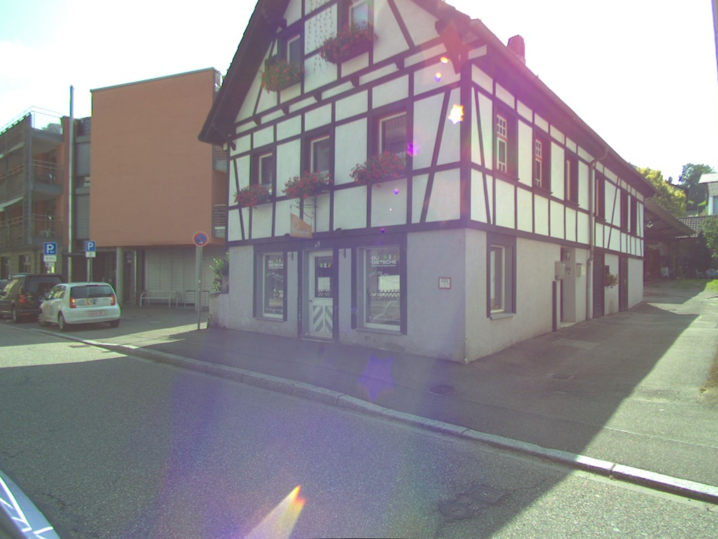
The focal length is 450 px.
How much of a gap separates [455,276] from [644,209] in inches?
637

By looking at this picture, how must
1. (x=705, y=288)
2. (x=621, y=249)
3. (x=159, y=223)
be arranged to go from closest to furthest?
(x=621, y=249)
(x=159, y=223)
(x=705, y=288)

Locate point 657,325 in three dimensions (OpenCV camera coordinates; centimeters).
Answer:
(811, 148, 1211)

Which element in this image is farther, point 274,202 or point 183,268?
point 183,268

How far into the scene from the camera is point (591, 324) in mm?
12307

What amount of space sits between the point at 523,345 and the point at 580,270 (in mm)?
4367

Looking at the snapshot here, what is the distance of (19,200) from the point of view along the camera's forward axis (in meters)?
25.9

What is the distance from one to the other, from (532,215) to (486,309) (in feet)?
9.43

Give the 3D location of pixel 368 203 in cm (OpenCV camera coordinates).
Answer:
(19, -129, 902)

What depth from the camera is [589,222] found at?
1313 centimetres

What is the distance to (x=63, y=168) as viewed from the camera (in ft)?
84.9

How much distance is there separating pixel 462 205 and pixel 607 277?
973 centimetres

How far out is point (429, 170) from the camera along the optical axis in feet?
26.6

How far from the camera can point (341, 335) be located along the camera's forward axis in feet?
31.7

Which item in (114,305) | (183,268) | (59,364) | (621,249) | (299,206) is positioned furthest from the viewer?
(183,268)

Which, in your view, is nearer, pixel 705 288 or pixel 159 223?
pixel 159 223

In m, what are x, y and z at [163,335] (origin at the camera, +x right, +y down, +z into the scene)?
(-5.39, 1.76, 12.35)

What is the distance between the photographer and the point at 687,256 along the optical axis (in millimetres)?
40852

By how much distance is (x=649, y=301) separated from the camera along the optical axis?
19.4 m

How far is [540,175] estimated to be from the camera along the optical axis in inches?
419

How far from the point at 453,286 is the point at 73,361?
24.5ft

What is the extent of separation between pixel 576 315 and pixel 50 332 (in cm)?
1580

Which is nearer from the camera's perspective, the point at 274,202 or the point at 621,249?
the point at 274,202
